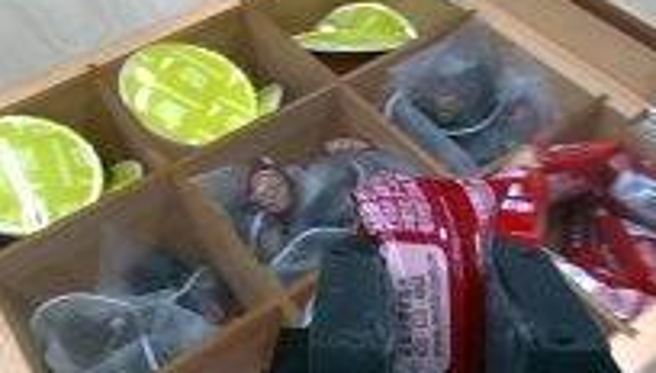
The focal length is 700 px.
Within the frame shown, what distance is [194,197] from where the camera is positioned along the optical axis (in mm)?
235

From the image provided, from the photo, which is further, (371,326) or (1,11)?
(1,11)

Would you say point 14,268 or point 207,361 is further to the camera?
point 14,268

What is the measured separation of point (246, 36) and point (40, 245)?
131 mm

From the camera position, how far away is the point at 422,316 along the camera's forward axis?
7.9 centimetres

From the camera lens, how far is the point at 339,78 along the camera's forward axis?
26.7cm

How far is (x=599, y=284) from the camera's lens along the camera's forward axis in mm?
221

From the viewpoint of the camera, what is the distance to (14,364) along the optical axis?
19.5 cm

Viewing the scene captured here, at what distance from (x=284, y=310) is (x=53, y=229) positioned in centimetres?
8.3

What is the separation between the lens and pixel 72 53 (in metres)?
0.42

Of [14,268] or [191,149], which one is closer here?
[14,268]

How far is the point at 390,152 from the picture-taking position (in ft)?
0.80

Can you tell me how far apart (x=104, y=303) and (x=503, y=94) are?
16.1 centimetres

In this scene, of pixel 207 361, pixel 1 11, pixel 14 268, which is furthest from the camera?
pixel 1 11

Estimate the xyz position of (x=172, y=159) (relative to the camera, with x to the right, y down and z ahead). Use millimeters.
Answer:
(-53, -9, 247)

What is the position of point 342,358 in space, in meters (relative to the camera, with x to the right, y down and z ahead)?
(0.001, 0.016, 0.066)

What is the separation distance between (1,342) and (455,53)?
0.607ft

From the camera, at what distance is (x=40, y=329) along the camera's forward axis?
215 millimetres

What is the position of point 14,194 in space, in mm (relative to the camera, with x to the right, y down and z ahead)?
(-110, 3, 253)

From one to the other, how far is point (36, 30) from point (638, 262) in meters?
0.37

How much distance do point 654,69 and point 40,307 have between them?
0.721ft

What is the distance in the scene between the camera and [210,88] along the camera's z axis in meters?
0.29

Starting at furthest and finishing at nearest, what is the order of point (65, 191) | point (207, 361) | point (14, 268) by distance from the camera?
point (65, 191), point (14, 268), point (207, 361)
